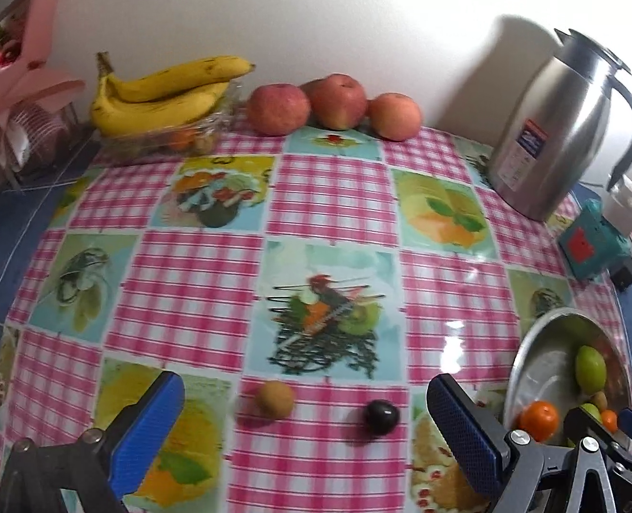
Q1. The dark plum at (380, 418): less than 40 cm from camera? Answer yes or no.
A1. Yes.

Q2. What's the camera's distance to the small tan longan at (275, 398)?
A2. 17 cm.

Q3. Tell me whether the bowl at (537, 348) is closer to the camera than the point at (167, 485). Answer yes or no.
A3. No.

